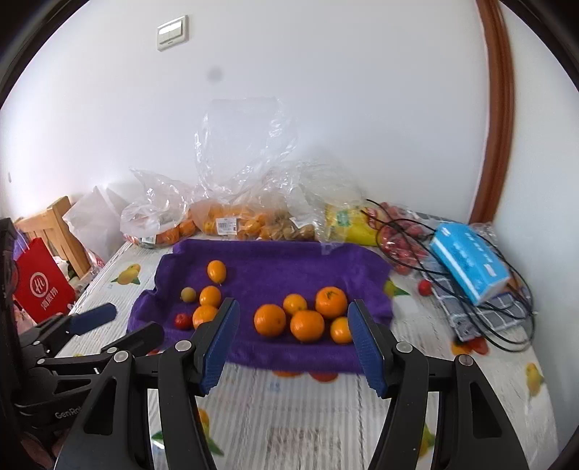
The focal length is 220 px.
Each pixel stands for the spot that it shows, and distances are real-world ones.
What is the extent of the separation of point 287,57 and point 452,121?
0.408 m

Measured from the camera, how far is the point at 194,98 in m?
0.404

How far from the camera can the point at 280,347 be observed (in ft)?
0.757

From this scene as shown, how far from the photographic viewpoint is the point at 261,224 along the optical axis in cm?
45.6

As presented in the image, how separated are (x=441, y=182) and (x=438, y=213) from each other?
9.0 cm

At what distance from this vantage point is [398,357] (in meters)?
0.067

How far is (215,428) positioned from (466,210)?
73.3 centimetres

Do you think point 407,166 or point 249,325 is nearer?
point 249,325

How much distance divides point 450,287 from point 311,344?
25.4 cm

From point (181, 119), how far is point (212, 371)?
568 mm

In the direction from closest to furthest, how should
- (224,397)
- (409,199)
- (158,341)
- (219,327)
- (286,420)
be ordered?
(219,327) → (158,341) → (286,420) → (224,397) → (409,199)

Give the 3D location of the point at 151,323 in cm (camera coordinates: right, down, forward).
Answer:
(-9.8, 5.3, 12.5)

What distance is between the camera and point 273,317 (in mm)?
264

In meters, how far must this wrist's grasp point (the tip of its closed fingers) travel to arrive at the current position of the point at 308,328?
0.138

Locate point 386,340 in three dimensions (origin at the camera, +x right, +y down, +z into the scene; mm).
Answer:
(36, 37, 76)

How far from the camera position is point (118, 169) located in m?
0.511

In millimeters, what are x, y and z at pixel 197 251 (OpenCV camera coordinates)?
(-185, 9, 401)

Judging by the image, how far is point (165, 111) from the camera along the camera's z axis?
1.379 feet

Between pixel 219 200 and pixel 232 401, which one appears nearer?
pixel 232 401

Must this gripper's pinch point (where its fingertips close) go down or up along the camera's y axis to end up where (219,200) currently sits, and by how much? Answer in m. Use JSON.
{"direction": "up", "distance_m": 0.097}

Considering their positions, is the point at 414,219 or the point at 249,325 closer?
the point at 249,325

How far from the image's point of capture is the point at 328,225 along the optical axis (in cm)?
42.4

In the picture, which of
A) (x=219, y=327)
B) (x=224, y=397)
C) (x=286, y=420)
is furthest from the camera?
(x=224, y=397)

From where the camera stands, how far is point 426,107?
0.371m

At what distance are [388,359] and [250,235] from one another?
40.9cm

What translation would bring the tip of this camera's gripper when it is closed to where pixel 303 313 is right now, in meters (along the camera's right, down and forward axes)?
(0.011, 0.045, 0.135)

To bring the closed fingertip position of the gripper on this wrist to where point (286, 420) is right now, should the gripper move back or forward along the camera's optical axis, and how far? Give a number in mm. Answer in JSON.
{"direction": "forward", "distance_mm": 58}
